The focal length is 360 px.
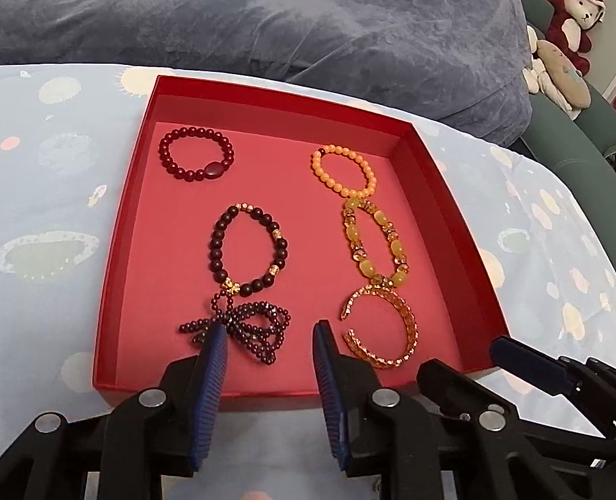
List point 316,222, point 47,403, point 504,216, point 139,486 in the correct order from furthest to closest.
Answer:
point 504,216, point 316,222, point 47,403, point 139,486

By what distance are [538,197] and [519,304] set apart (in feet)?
0.863

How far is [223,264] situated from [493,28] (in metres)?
1.332

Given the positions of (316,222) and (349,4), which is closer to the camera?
(316,222)

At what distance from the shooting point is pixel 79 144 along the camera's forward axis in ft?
0.765

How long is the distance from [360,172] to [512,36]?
1.248m

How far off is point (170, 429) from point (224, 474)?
10.8cm

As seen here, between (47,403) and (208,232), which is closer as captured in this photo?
(47,403)

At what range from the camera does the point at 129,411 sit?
0.230 feet

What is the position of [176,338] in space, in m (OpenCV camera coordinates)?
(-0.072, 0.050, 0.183)

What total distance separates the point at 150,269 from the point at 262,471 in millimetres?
133

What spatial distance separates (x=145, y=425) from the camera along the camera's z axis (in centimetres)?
6.7

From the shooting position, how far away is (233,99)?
0.898ft

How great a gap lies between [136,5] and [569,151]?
1343 mm

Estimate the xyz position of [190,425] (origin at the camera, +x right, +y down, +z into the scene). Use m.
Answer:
(-0.027, 0.042, 0.074)

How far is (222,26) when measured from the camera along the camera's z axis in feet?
2.082

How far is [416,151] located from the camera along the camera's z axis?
316 mm

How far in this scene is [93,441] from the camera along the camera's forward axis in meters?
0.065

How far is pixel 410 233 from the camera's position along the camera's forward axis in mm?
301

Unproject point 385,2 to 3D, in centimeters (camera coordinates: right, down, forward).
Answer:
(27.6, -80.0, 94.3)

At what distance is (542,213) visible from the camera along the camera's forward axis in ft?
1.473

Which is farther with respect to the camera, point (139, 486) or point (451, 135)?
point (451, 135)

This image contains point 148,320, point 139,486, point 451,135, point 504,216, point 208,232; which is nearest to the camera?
point 139,486
